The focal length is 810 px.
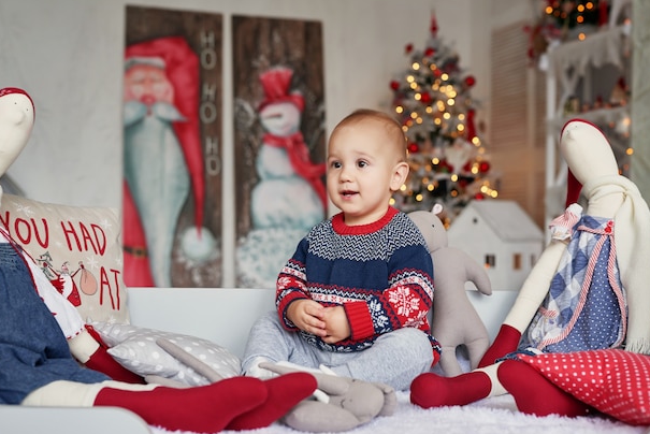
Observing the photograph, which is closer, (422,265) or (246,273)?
(422,265)

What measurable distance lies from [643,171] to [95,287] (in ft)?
8.89

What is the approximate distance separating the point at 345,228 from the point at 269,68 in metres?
3.49

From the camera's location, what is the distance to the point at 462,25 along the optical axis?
5827 millimetres

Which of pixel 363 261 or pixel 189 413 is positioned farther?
pixel 363 261

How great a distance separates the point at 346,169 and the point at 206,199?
10.8 feet

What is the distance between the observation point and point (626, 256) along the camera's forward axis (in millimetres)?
1724

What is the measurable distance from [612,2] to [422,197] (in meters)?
1.58

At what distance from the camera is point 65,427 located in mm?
1124

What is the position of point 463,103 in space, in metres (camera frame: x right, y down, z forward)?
(0.89, -0.72, 5.14)

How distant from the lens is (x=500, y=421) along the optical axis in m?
1.35

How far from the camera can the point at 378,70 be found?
5557 mm

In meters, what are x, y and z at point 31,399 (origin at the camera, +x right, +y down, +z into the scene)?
(-0.46, 0.28, 1.26)

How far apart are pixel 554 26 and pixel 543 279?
10.2 ft

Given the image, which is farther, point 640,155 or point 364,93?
point 364,93

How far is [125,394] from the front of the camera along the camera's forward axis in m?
1.25

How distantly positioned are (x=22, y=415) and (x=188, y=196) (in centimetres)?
383

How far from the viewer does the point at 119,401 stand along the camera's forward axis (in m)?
1.24

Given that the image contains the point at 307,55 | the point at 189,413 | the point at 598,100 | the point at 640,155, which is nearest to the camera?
the point at 189,413

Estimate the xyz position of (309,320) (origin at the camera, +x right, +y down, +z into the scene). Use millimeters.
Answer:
(-30, 209, 1624)

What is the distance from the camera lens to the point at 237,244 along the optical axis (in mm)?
5030

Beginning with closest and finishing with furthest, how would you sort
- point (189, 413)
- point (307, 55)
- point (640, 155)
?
point (189, 413) < point (640, 155) < point (307, 55)

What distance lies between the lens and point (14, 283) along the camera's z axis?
1.43 metres
